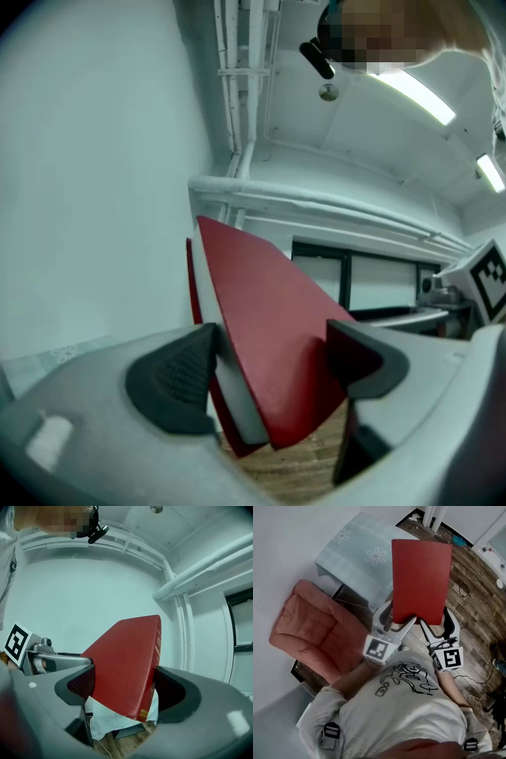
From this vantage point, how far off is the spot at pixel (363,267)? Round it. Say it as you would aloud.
six feet
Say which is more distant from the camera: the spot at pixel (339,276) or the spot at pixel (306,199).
the spot at pixel (339,276)
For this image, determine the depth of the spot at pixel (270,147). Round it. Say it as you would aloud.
six feet
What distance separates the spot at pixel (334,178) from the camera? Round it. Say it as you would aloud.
five feet
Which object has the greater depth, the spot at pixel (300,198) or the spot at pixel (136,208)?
the spot at pixel (300,198)
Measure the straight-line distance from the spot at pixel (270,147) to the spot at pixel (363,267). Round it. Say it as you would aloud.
seven feet
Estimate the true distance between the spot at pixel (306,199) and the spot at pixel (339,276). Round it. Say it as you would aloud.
four feet
